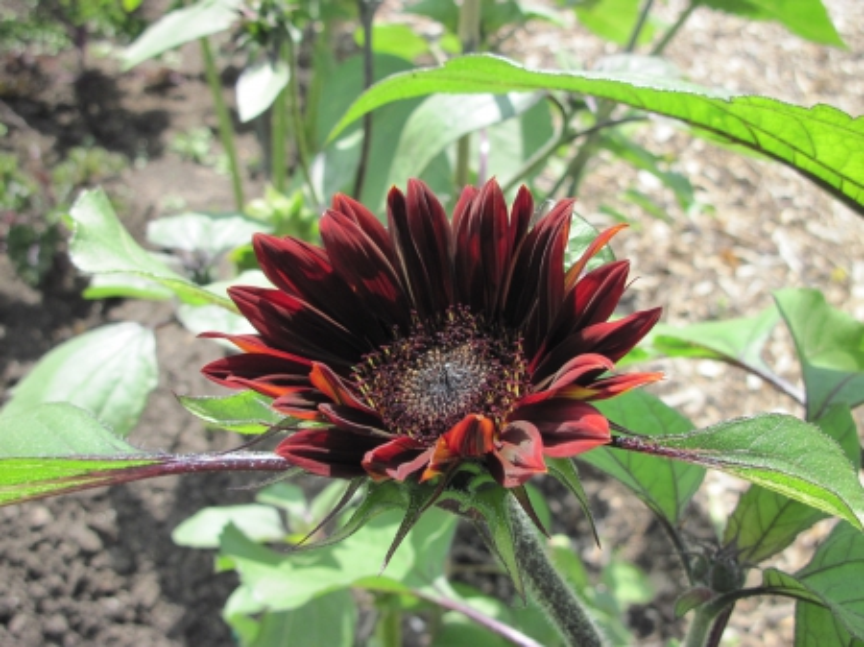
> depth of the spot at (398, 208)
Measure in millimetres. Answer in JSON.
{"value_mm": 357}
> depth of the green leaf at pixel (340, 559)
Measure in millimetres. Answer in JSON.
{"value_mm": 470}
> depth of the brown disc florets at pixel (444, 375)
Measure in millimetres. Answer in JSON.
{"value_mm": 380}
> depth of the spot at (651, 467)
Measure in millimetres. Answer in JSON.
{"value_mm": 393}
> depth of the spot at (87, 240)
Measure in millimetres. Answer in JSON.
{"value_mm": 404}
> depth of the spot at (70, 381)
Measure in millimetres. Answer in JSON.
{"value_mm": 491}
